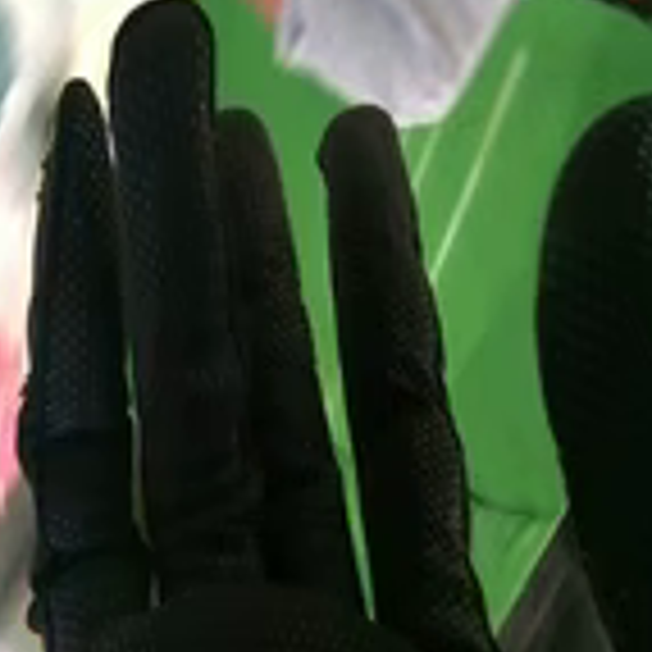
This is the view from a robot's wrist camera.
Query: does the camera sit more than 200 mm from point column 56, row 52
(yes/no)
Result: yes
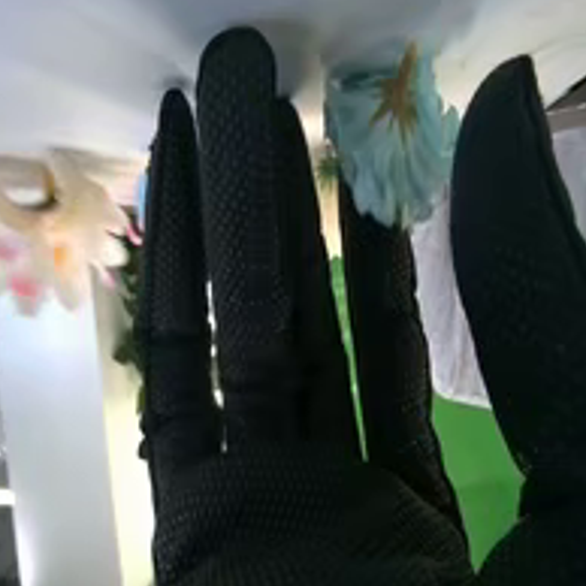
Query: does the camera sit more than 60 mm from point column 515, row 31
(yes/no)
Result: yes
